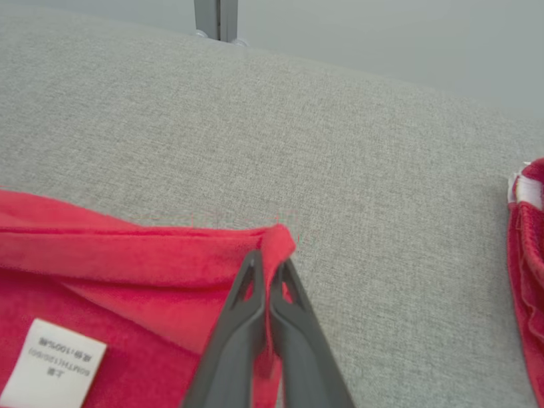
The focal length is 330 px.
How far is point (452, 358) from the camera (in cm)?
14.2
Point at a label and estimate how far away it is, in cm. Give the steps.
Position in the image: (50, 382)
Edge pixels: (17, 360), (87, 390)
Span in the image = √((87 - 17)² + (390 - 360)²) = 76 px
Actual span ≈ 2.6 cm
Distance = focal length · actual span / span in the image = 330 · 2.6 / 76 = 11.3 cm
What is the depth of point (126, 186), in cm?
17.7
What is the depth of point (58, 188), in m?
0.174
